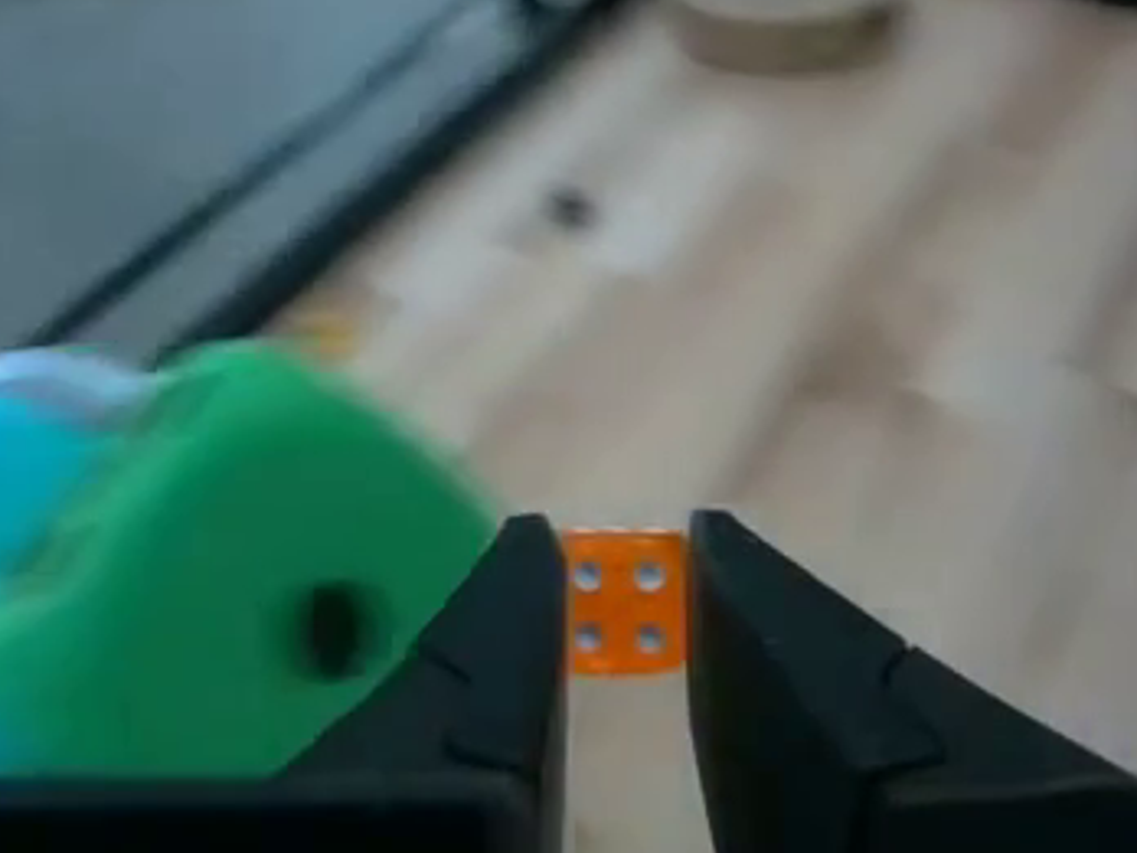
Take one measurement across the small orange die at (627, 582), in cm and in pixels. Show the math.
Real size ≈ 1.4 cm
Edges: (627, 531), (627, 674)
Size in the image = 674 − 531 = 143 px
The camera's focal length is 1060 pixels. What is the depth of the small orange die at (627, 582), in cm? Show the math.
Depth = focal length × real size / size in the image = 1060 × 1.4 / 143 = 10.4 cm
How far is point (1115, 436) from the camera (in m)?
0.420
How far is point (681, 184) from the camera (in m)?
0.552
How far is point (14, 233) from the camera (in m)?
2.048
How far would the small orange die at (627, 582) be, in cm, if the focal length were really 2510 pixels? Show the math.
Depth = focal length × real size / size in the image = 2510 × 1.4 / 143 = 24.6 cm
